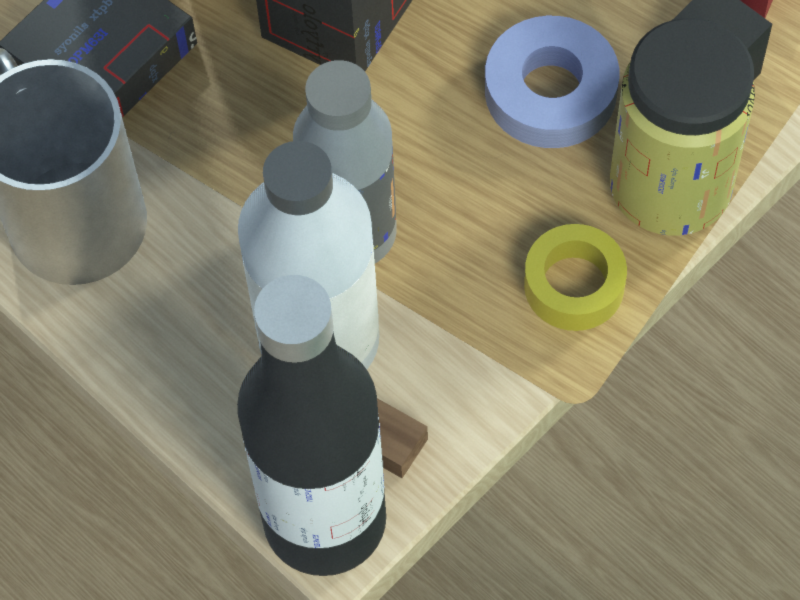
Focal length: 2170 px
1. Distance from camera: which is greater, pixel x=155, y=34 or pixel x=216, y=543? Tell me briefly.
The more distant is pixel x=216, y=543.
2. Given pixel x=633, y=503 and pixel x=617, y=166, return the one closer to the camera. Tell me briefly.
Pixel x=617, y=166.
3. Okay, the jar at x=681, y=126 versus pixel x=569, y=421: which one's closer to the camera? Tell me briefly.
Going with the jar at x=681, y=126.
